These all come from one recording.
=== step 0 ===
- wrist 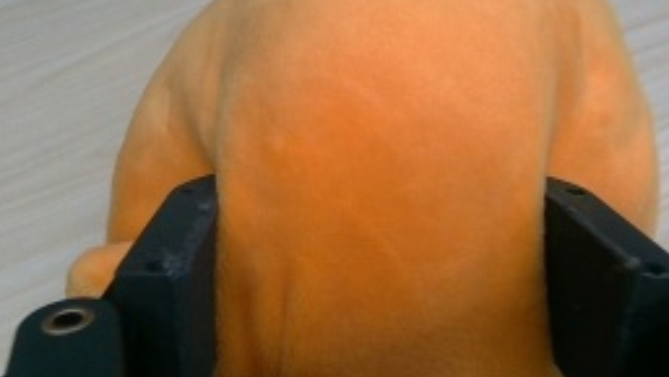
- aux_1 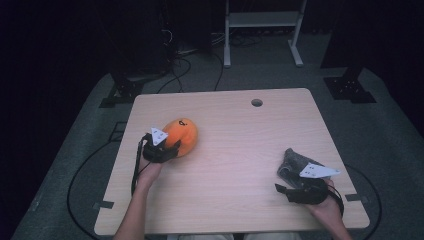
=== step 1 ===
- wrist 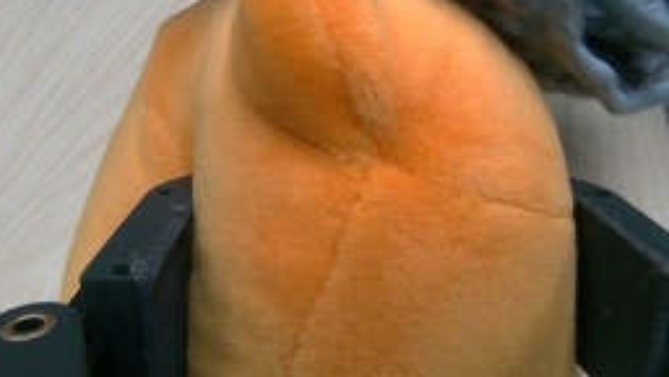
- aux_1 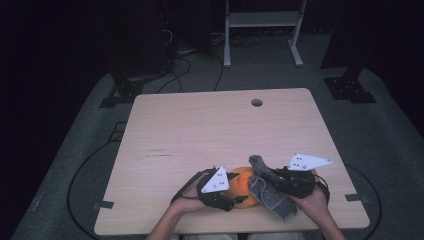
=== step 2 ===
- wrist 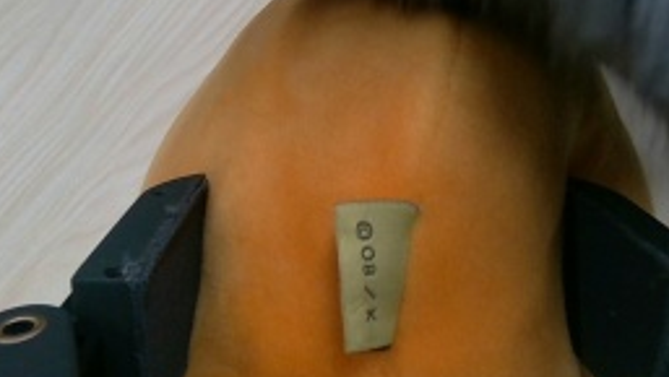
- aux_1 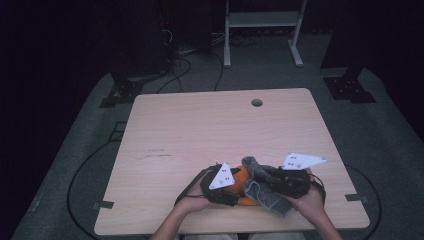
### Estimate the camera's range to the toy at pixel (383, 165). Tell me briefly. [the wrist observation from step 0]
Roughly 0.084 metres.

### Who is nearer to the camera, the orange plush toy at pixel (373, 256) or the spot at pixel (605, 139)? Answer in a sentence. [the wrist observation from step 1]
It's the orange plush toy at pixel (373, 256).

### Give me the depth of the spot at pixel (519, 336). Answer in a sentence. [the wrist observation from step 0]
It's roughly 0.088 metres from the lens.

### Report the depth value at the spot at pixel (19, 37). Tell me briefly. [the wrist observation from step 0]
Approximately 0.309 metres.

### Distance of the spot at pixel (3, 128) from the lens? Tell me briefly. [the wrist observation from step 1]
0.283 metres from the camera.

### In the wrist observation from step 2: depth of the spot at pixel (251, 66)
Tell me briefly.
Depth: 0.088 metres.

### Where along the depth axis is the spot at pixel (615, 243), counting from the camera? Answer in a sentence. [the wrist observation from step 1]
That's 0.077 metres.

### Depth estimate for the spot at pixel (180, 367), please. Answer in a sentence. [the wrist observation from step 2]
I'd say 0.080 metres.

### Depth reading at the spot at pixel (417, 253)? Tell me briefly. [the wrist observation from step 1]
0.071 metres.

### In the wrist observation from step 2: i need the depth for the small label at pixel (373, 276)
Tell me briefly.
0.075 metres or so.

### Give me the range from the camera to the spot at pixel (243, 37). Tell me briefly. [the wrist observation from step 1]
Estimated at 0.072 metres.

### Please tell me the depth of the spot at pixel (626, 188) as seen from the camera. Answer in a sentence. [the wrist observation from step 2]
The spot at pixel (626, 188) sits about 0.094 metres away.

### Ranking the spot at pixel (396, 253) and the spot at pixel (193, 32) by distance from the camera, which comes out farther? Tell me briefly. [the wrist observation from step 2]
the spot at pixel (193, 32)

